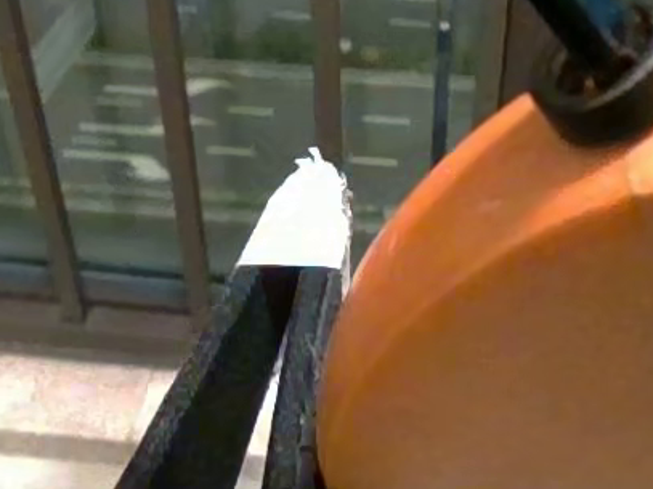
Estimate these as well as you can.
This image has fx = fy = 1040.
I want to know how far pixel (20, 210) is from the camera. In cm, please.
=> ~103.8 centimetres
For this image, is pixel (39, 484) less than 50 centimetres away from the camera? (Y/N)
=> N
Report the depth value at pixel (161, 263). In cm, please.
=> ~105.6 centimetres
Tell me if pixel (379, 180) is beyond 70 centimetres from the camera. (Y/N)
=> Y
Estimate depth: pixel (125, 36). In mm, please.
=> ~882 millimetres
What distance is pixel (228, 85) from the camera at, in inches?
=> ~35.4 inches
